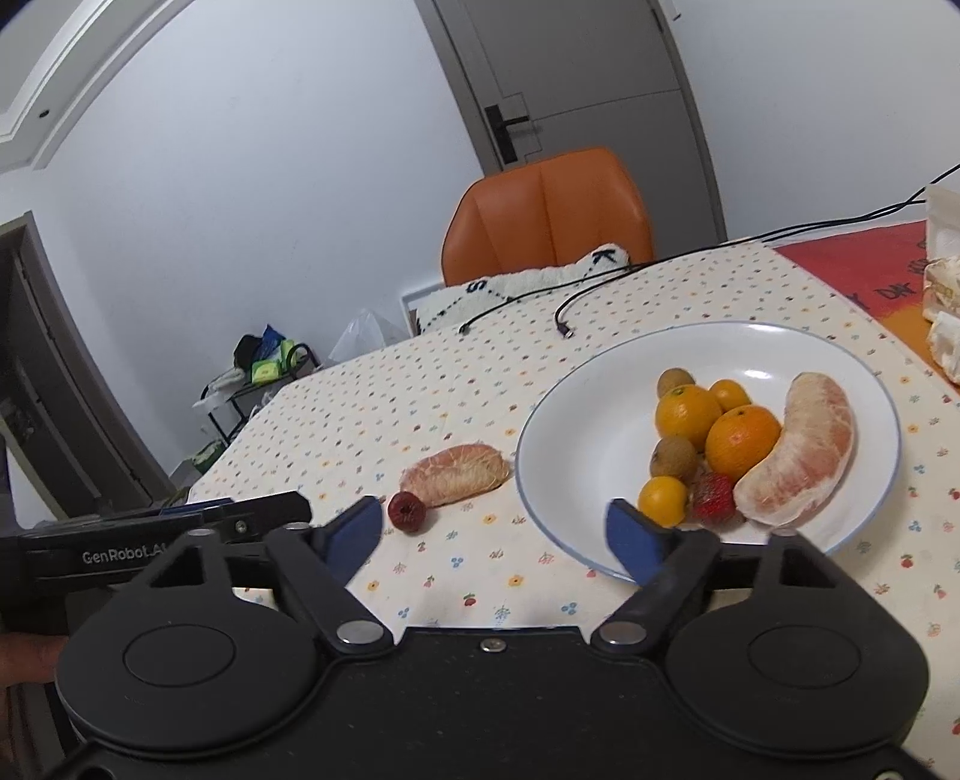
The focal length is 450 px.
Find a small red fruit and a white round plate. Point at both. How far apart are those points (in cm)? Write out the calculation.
Small red fruit: at (405, 510), depth ≈ 26.8 cm
White round plate: at (588, 440), depth ≈ 27.0 cm
Difference across the image ≈ 12.1 cm
Depth difference = 27.0 − 26.8 = 0.2 cm
Total distance = √(difference across the image² + depth difference²) = √(12.1² + 0.2²) = 12.1 cm
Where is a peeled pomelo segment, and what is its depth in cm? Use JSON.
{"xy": [804, 467], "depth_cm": 16.5}
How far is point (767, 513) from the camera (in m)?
0.164
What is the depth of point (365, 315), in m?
1.701
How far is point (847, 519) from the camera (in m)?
0.132
